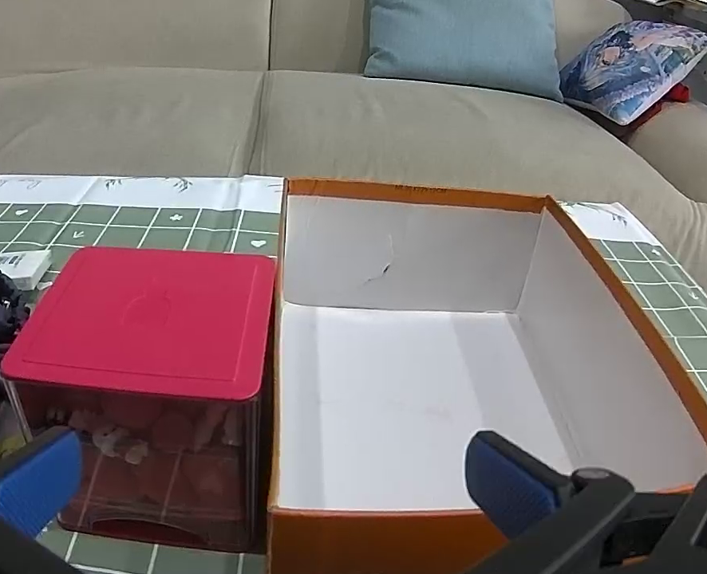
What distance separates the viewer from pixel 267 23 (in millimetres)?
1244

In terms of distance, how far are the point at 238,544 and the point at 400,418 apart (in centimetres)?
14.3

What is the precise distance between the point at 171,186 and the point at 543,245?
16.90 inches

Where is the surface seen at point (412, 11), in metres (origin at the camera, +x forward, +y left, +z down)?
(1.140, -0.135, -0.566)

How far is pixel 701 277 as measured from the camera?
2.737 ft

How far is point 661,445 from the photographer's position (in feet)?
0.92

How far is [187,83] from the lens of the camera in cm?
102.9

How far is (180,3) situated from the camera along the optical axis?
1.20 m

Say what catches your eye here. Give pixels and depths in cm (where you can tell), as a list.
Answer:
- red-lidded clear box (137, 384)
- empty orange cardboard box (637, 336): 31.6 cm

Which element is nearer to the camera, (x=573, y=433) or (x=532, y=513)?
(x=532, y=513)

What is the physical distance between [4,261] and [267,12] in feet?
3.26

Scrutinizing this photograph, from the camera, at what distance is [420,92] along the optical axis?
1.04 metres

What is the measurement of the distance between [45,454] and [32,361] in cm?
14.5

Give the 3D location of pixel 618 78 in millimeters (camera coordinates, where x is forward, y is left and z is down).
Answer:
(1073, -544, -415)

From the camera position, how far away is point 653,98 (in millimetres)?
1042

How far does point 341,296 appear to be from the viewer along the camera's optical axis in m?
0.47

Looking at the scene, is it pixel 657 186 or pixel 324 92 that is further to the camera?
pixel 324 92
